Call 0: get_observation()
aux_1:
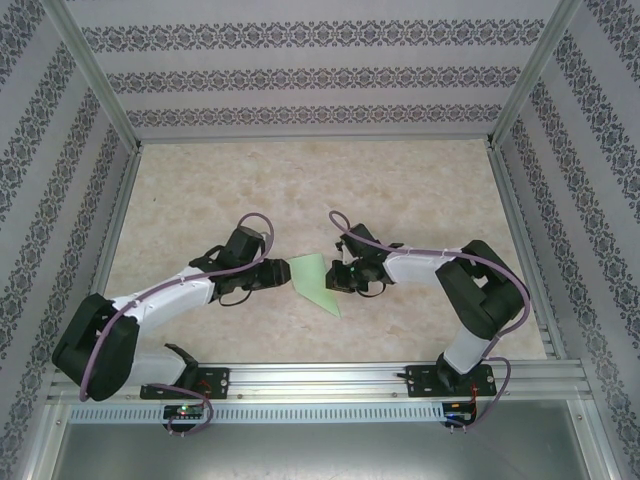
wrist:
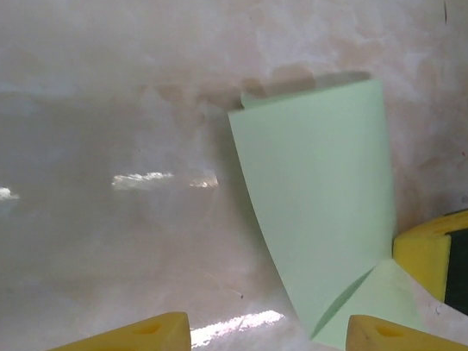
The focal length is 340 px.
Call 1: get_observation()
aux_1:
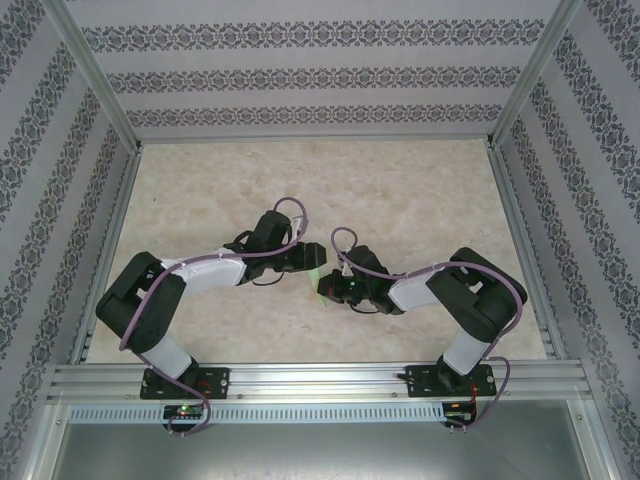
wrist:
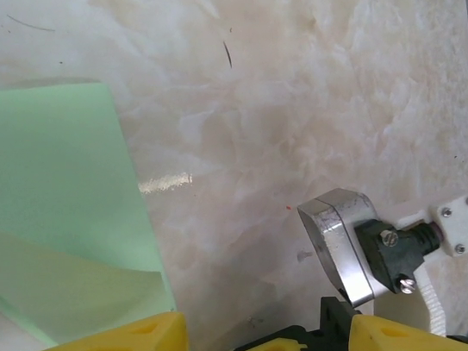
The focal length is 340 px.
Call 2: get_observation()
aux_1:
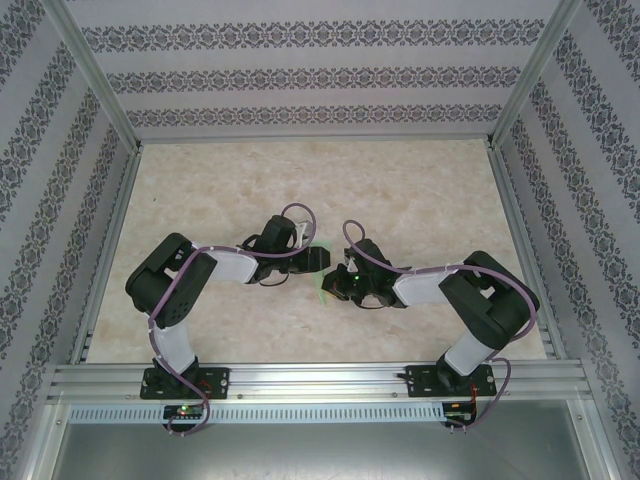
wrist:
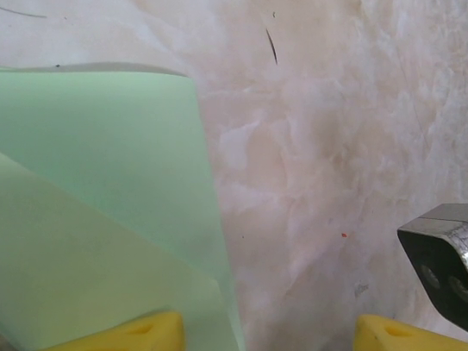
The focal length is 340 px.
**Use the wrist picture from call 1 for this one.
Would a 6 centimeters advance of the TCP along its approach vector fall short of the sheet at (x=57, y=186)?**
no

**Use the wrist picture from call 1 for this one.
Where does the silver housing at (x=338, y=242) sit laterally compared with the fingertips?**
About 2.5 centimeters to the right.

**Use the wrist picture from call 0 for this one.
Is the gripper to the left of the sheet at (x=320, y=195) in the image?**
yes

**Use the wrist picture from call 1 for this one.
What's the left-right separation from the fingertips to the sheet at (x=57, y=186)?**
Something like 7.6 centimeters to the left.

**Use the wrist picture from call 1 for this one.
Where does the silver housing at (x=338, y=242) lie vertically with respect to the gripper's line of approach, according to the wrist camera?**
Move 0.7 centimeters up.

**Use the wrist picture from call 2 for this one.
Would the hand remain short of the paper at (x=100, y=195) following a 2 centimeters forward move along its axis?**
no

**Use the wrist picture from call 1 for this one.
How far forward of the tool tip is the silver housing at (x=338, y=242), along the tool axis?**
3.4 centimeters or so.

